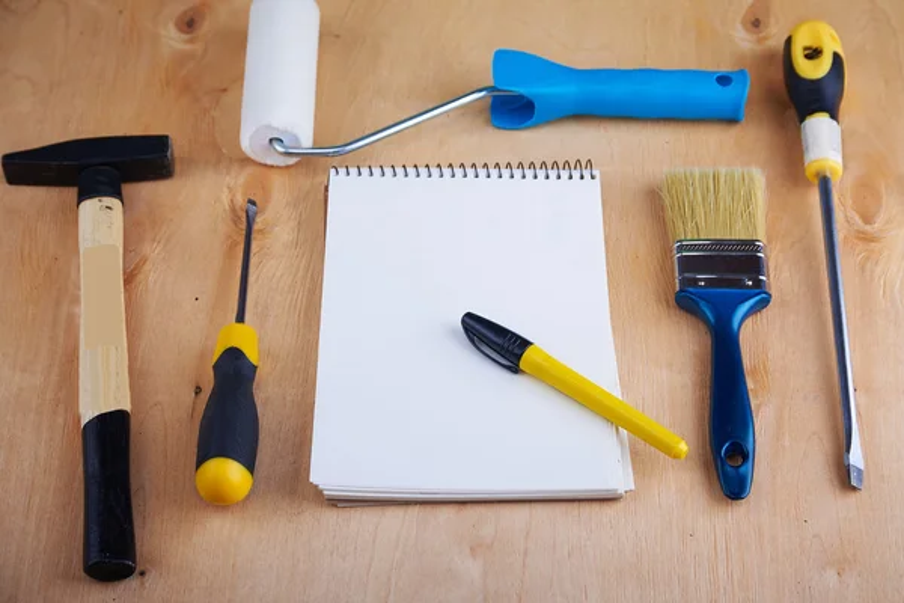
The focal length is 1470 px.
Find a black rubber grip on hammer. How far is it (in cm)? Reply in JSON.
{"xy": [107, 498], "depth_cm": 69.5}
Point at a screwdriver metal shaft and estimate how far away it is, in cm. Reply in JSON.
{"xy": [842, 338], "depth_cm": 74.3}
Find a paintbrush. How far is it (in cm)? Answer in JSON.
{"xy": [720, 293], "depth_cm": 75.3}
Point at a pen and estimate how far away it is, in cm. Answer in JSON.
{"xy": [567, 382], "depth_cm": 71.9}
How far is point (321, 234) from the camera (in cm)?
79.8
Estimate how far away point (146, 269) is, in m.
0.79
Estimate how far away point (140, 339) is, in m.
0.76
